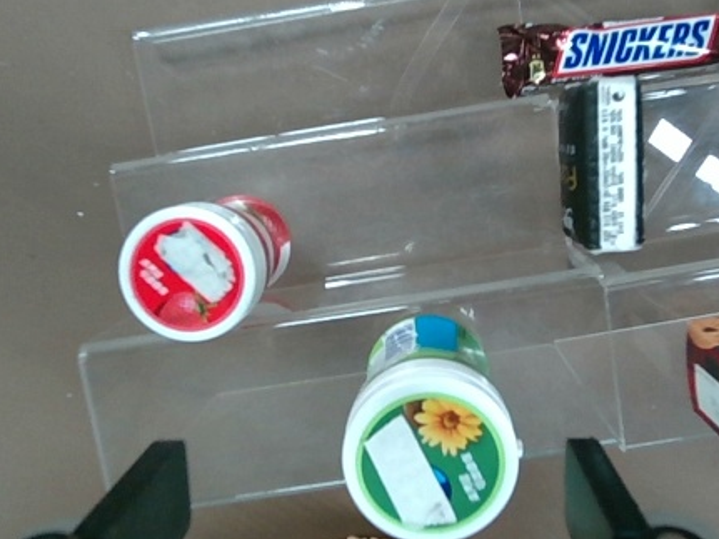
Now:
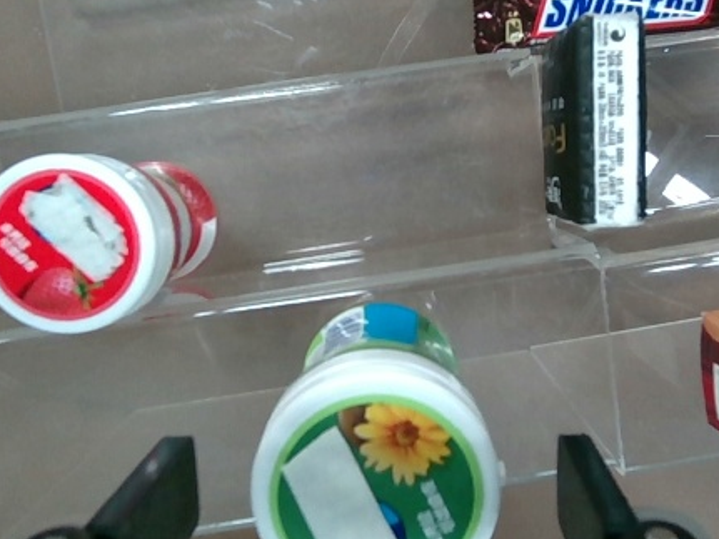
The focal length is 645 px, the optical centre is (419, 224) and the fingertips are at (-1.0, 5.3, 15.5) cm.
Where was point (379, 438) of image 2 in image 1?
[432, 423]
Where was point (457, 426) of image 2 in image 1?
[487, 415]
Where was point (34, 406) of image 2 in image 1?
[154, 393]
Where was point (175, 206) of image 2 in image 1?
[263, 237]
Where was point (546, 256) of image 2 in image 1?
[561, 275]
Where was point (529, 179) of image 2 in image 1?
[549, 204]
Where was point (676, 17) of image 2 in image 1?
[680, 56]
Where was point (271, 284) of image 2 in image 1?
[338, 296]
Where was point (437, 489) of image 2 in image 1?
[473, 459]
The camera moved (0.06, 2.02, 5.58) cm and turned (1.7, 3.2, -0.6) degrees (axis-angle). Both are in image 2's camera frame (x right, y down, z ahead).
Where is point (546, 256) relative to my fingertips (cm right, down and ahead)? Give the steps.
Match in image 1: (561, 275)
Lens distortion: small
Without the rotation = (561, 275) rotated by (-1.7, -3.2, 0.6) degrees = (523, 295)
Disparity in y = 295 − 256 = 39 px
Pixels from centre = 295 − 224 = 71 px
Depth = (focal length × move down − pixels from centre × move ahead) ÷ disparity = (645 × 2.02 − 71 × 5.58) ÷ 39 = (1302.9 − 396.18) ÷ 39 = 906.72 ÷ 39 = 23.2 cm
Right of the camera = (x − centre x) × depth ÷ focal length = (546 − 419) × 23.2 ÷ 645 = 4.6 cm
Down from the camera = (y − centre y) × depth ÷ focal length = (256 − 224) × 23.2 ÷ 645 = 1.2 cm
From the fingertips = (right, down, depth) − fingertips = (4.6, 1.2, 23.2) − (-1.0, 5.3, 15.5) = (5.6, -4.1, 7.7) cm
Between the fingers? no
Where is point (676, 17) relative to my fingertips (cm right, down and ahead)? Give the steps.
Match in image 1: (680, 56)
Lens distortion: small
Without the rotation = (680, 56) rotated by (-1.7, -3.2, 0.6) degrees = (639, 82)
Disparity in y = 82 − 17 = 65 px
Pixels from centre = 82 − 224 = -142 px
Depth = (focal length × move down − pixels from centre × move ahead) ÷ disparity = (645 × 2.02 − (-142) × 5.58) ÷ 65 = (1302.9 − (-792.36)) ÷ 65 = 2095.26 ÷ 65 = 32.2 cm
Right of the camera = (x − centre x) × depth ÷ focal length = (676 − 419) × 32.2 ÷ 645 = 12.8 cm
Down from the camera = (y − centre y) × depth ÷ focal length = (17 − 224) × 32.2 ÷ 645 = -10.3 cm
From the fingertips = (right, down, depth) − fingertips = (12.8, -10.3, 32.2) − (-1.0, 5.3, 15.5) = (13.8, -15.6, 16.7) cm
Between the fingers? no
